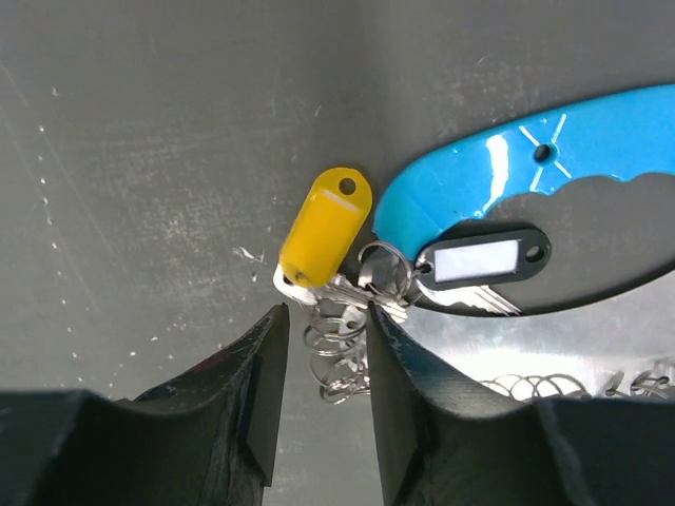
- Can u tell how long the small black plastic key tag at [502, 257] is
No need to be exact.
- approx. 2 inches
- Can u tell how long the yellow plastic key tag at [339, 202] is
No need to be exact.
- approx. 2 inches
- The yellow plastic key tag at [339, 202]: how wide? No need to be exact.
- approx. 1 inch
